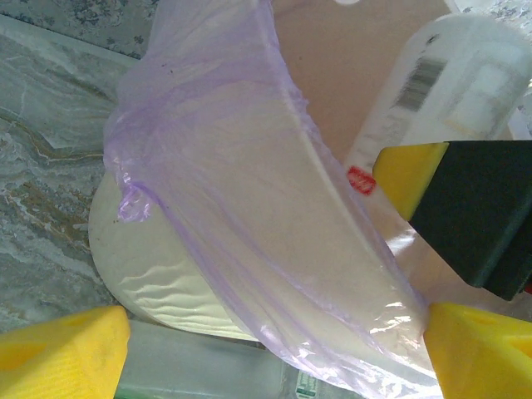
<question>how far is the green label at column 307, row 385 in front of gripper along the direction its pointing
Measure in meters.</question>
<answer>Something like 0.161 meters.</answer>
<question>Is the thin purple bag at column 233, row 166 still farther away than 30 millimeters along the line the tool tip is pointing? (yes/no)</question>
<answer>No</answer>
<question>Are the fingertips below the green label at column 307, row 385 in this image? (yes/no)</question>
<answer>No.</answer>
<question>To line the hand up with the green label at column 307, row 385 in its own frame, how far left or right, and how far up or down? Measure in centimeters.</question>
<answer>The in-plane displacement from the gripper axis to the green label at column 307, row 385 amounts to 3.7 centimeters right and 26.0 centimeters down.</answer>
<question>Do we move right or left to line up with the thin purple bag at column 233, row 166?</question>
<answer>Confirmed: left.</answer>
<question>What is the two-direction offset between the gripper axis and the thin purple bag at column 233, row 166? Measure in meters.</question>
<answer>To center the thin purple bag at column 233, row 166 on the tool axis, the gripper moves 0.012 meters left and 0.041 meters up.</answer>
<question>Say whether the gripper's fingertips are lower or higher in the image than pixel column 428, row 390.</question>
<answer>In the image, the gripper's fingertips appear higher than pixel column 428, row 390.</answer>
